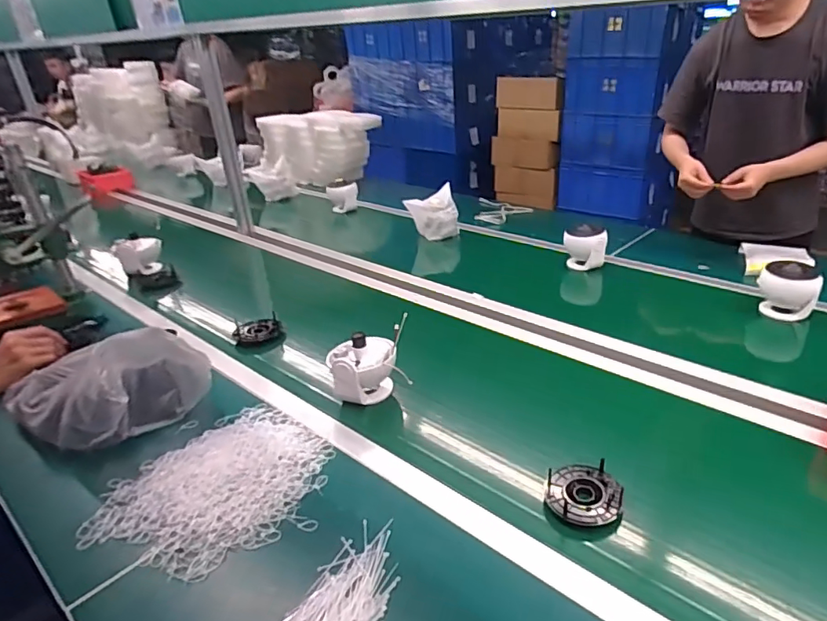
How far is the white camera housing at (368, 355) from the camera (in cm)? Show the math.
Edge pixels: (406, 313), (338, 399)
Real span ≈ 19.2 cm
Span in pixels = √((406 - 338)² + (399 - 313)²) = 110 px
Focal length ≈ 510 px
Distance from the camera = focal length × real span / span in pixels = 510 × 19.2 / 110 = 89.0 cm
